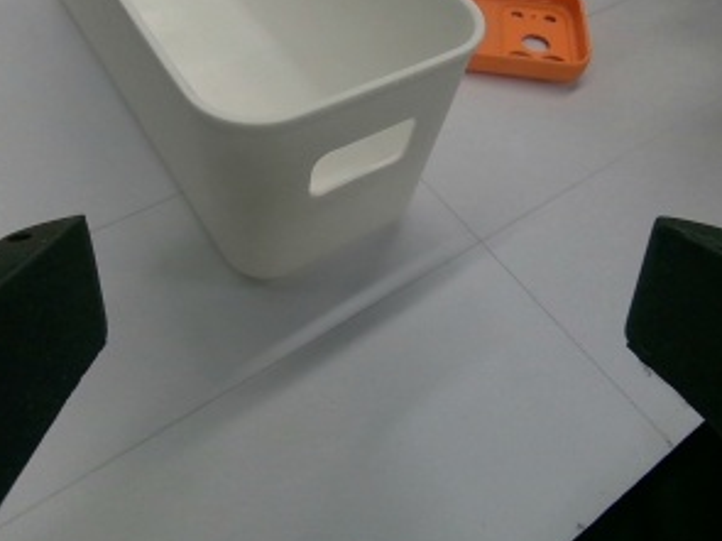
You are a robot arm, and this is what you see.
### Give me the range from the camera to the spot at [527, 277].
around 23.3 cm

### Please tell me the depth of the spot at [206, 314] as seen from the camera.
around 20.6 cm

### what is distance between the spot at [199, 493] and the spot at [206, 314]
around 6.7 cm

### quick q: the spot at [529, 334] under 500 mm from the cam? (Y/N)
Y

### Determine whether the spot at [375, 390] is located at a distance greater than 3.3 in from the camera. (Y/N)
Y

